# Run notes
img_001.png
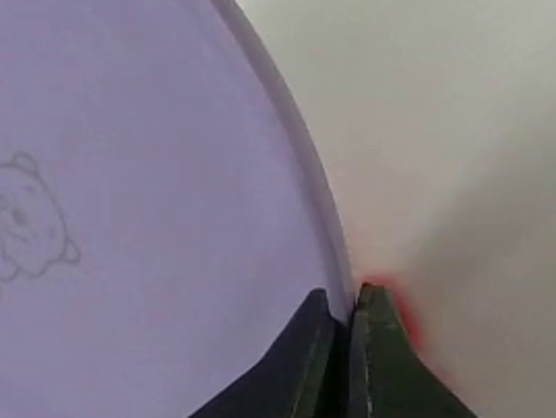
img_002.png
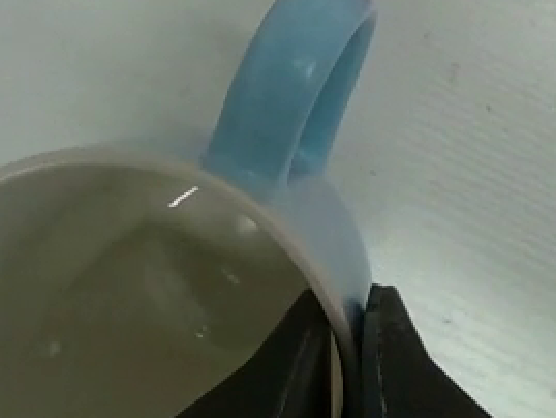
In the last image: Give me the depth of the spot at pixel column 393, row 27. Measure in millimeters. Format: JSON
{"value_mm": 235}
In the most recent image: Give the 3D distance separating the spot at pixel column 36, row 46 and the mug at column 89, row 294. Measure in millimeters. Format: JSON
{"value_mm": 104}
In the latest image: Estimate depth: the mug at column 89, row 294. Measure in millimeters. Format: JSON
{"value_mm": 188}
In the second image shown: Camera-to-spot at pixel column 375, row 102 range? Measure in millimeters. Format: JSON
{"value_mm": 240}
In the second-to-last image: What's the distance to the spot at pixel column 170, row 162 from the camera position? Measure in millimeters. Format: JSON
{"value_mm": 165}
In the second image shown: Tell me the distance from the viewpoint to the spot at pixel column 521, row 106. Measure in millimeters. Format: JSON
{"value_mm": 231}
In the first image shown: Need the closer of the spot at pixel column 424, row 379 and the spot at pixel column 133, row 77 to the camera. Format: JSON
{"value": "spot at pixel column 424, row 379"}
